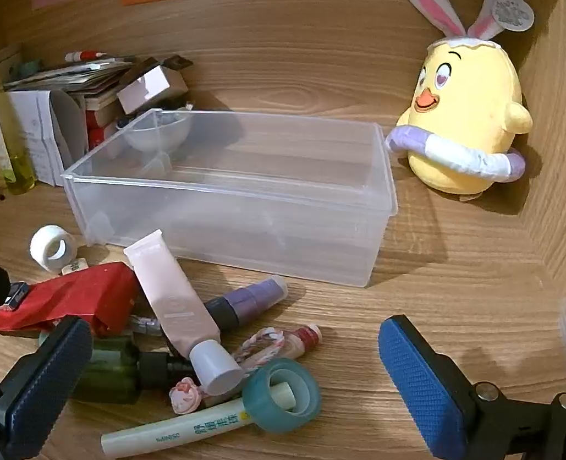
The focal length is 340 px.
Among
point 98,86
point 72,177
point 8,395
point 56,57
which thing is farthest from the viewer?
point 56,57

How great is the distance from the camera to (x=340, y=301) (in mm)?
244

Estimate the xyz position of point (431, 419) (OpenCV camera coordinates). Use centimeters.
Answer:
(4.1, 4.9, 7.4)

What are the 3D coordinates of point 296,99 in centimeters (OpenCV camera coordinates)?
(2.2, -17.9, 44.4)

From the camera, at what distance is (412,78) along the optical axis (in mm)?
403

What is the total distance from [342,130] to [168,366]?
0.28 metres

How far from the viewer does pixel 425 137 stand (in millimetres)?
297

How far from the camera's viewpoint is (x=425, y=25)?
0.35 meters

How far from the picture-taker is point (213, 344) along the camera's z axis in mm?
167

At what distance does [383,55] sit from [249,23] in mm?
181

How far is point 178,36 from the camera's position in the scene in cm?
39.9

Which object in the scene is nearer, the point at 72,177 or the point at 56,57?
the point at 72,177

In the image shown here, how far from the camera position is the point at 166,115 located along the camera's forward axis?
0.36 metres

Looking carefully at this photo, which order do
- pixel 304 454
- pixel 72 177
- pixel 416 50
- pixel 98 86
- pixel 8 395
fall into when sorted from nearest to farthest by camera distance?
pixel 8 395
pixel 304 454
pixel 72 177
pixel 98 86
pixel 416 50

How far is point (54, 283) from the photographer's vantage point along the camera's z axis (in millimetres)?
214

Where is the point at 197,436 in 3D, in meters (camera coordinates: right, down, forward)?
(-0.040, 0.107, 0.147)

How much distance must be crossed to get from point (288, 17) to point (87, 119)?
0.29m

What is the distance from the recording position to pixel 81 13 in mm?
372

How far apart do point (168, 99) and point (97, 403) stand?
0.38m

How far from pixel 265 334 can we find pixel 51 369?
5.65 inches

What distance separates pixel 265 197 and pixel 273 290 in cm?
6.3

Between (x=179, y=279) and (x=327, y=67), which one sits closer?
(x=179, y=279)

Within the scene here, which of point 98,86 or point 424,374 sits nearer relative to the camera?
point 424,374
